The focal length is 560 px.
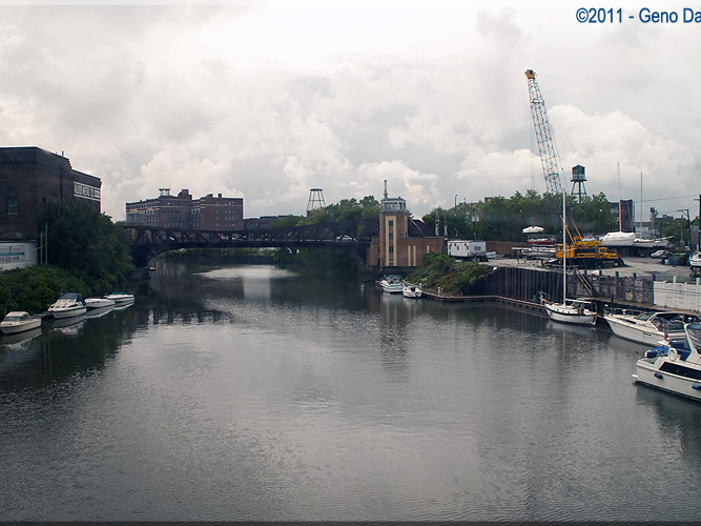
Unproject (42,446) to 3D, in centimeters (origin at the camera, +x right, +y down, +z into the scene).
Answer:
(-776, 463, 1410)

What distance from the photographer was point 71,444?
1425cm

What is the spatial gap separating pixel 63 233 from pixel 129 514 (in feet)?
124

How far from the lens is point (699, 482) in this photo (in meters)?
12.4

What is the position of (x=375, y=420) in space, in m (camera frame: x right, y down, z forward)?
(0.72, 4.49, 16.14)

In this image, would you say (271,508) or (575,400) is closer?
(271,508)

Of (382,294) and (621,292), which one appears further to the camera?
(382,294)

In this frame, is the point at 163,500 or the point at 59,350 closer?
the point at 163,500

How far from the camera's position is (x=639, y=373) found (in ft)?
63.6

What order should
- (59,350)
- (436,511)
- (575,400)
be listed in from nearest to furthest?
(436,511) < (575,400) < (59,350)

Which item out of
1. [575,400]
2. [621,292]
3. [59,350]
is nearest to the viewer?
[575,400]

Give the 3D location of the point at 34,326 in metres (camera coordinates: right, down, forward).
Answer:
(-17.03, 3.42, 30.09)

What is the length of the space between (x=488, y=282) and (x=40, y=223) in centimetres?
3529

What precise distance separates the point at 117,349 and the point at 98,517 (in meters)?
16.8

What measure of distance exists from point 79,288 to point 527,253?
4033cm

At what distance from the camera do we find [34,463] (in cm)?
1310

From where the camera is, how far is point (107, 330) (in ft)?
105

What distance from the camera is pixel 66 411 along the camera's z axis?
1680cm

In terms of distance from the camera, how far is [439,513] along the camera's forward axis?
35.9 ft

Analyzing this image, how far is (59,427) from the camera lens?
50.5 ft

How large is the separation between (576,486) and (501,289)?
3276cm

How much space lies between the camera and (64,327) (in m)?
32.4

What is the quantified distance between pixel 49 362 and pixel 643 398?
73.7 feet
